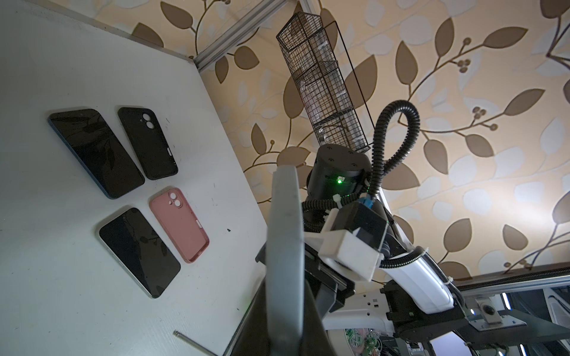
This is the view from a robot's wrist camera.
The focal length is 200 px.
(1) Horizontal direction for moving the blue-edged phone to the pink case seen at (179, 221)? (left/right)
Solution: right
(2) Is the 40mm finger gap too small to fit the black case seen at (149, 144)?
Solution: yes
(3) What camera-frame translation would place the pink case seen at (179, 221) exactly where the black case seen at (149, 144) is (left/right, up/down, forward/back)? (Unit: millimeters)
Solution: left: 64mm, up: 159mm, back: 2mm
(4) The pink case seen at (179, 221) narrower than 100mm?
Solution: yes
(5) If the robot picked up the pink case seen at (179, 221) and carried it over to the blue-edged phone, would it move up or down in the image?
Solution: up
